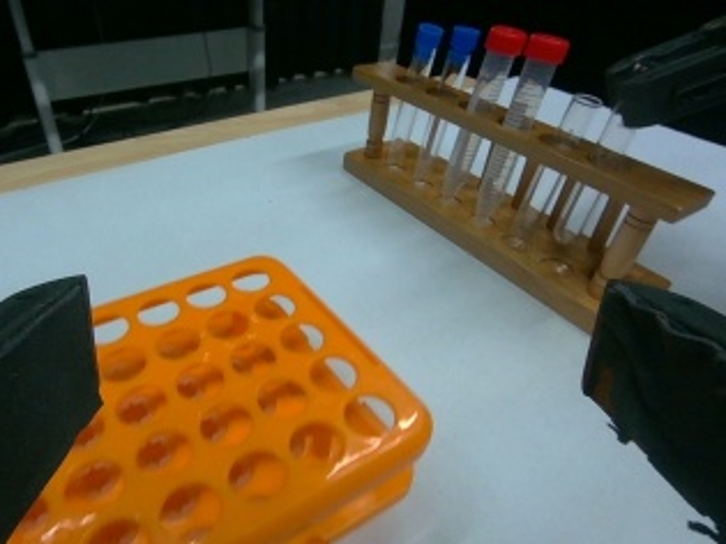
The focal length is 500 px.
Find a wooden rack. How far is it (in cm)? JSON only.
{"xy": [651, 194], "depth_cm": 23.5}
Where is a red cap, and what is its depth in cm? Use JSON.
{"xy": [549, 47], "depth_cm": 27.0}
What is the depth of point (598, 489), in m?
0.21
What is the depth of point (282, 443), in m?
0.17
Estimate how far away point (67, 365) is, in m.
0.08
